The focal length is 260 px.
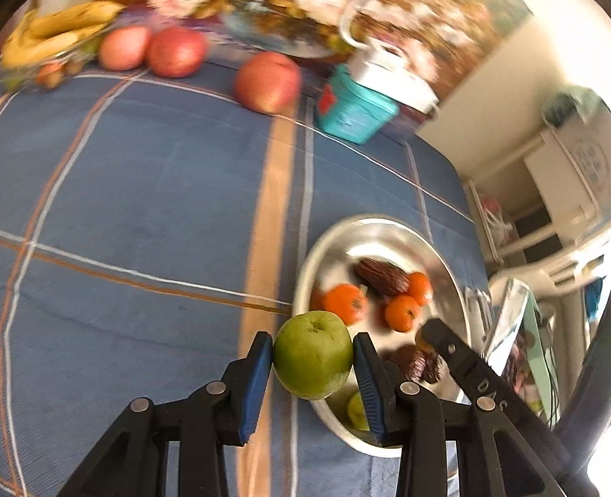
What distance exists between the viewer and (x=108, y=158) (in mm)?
176

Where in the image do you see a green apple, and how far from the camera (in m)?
[312, 355], 0.098 m

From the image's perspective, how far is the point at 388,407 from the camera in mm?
64

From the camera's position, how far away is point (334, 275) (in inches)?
9.34

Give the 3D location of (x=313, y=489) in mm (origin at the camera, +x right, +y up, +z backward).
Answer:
(6, -198, -147)

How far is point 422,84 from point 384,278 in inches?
10.13

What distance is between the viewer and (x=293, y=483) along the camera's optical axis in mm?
144

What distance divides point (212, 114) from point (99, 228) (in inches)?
6.56

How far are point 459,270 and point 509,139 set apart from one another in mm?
359

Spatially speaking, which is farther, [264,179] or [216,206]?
[264,179]

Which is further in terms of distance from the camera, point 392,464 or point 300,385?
point 392,464

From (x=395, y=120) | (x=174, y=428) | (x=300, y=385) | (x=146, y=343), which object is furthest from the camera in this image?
(x=395, y=120)

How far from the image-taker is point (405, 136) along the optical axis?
1.297ft

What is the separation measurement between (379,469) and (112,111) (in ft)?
1.484

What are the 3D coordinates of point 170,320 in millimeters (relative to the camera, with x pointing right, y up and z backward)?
(-96, -49, -162)

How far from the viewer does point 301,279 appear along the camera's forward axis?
18.7 centimetres

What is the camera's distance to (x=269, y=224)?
226 mm

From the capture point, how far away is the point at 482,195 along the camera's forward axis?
521 mm

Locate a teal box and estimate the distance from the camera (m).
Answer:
(354,113), 0.288 m
